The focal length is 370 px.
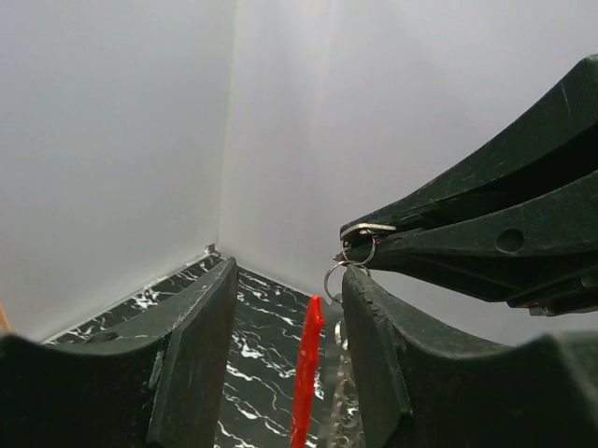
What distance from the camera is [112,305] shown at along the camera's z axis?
2.391 ft

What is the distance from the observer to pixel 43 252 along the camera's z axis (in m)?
0.607

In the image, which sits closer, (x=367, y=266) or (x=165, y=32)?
(x=367, y=266)

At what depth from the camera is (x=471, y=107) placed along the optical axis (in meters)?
0.626

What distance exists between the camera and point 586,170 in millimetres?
124

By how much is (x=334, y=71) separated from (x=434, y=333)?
0.731 metres

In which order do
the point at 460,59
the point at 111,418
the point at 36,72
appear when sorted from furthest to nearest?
the point at 460,59 > the point at 36,72 > the point at 111,418

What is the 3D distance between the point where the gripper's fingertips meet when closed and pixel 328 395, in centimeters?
51.5

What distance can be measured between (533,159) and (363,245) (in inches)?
3.02

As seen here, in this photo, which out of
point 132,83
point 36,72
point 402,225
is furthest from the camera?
point 132,83

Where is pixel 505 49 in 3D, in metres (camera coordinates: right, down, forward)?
(0.341, -0.284, 0.579)

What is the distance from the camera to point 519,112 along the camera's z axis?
1.946 ft

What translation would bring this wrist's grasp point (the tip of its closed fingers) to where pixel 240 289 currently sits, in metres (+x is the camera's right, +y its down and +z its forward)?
(-0.117, 0.127, 0.694)

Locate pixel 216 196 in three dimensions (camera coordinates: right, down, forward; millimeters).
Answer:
(-199, -79, 964)

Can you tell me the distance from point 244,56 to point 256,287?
1.733ft

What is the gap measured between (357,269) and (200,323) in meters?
0.063

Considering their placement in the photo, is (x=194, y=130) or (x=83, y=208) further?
(x=194, y=130)

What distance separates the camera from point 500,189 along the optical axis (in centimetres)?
13.9

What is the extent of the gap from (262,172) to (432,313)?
1.642 ft

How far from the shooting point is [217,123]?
34.64 inches

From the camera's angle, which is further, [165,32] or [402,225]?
[165,32]

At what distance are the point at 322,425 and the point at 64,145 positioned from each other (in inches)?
23.57

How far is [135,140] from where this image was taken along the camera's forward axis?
70.2 cm

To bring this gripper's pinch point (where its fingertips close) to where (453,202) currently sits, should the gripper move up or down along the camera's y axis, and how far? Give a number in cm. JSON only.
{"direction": "up", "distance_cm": 2.9}

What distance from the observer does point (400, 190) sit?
730 mm

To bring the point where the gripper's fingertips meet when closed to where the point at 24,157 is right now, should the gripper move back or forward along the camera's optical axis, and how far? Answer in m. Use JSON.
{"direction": "forward", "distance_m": 0.395}

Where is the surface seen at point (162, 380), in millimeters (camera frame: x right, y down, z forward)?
(-24, 29, 68)
